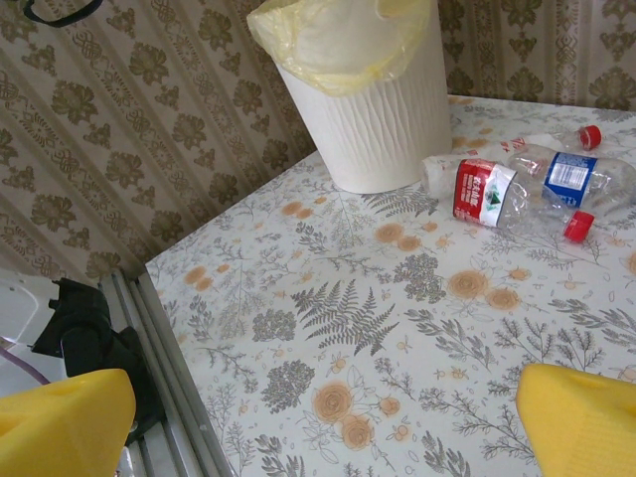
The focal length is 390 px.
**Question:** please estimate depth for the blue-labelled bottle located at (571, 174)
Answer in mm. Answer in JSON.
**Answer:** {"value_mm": 426}

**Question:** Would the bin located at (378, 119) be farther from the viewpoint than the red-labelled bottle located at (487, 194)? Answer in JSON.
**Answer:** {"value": true}

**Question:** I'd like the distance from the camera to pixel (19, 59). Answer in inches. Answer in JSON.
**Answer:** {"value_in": 23.1}

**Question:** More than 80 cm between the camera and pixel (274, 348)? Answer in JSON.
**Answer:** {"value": false}

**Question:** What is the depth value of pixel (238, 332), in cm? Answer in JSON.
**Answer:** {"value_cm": 50.7}

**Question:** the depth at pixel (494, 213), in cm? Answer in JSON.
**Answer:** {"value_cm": 45.5}

